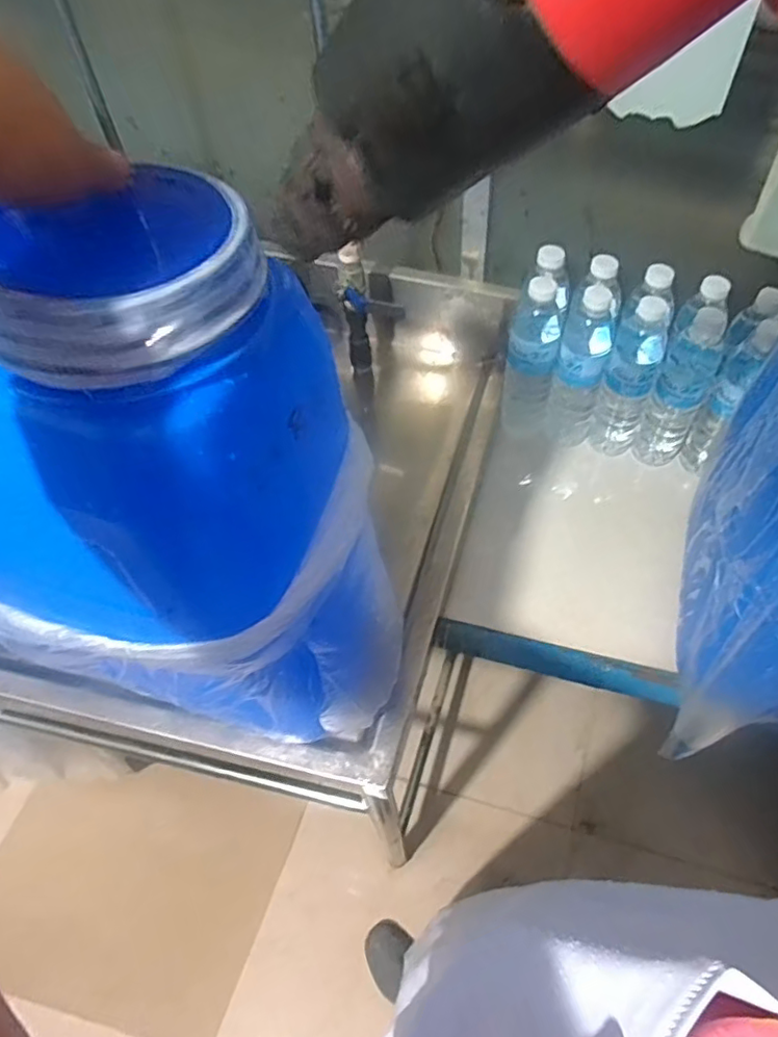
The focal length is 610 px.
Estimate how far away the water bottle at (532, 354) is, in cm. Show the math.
Edge pixels: (543, 275), (520, 434)
Actual size: about 20.0 cm
Apparent size = sqrt((543 - 520)^2 + (434 - 275)^2) = 161 px
Distance from the camera = focal length * actual size / apparent size = 610 * 20.0 / 161 = 75.8 cm
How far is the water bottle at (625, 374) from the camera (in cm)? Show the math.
Edge pixels: (655, 295), (607, 455)
Actual size: about 20.6 cm
Apparent size = sqrt((655 - 607)^2 + (455 - 295)^2) = 167 px
Distance from the camera = focal length * actual size / apparent size = 610 * 20.6 / 167 = 75.2 cm
